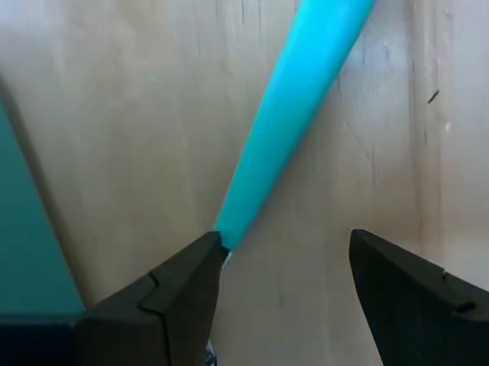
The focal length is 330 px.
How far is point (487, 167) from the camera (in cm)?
10.5
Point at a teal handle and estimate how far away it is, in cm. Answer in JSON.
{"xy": [329, 19], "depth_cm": 8.4}
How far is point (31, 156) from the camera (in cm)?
12.3
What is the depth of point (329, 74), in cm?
9.0
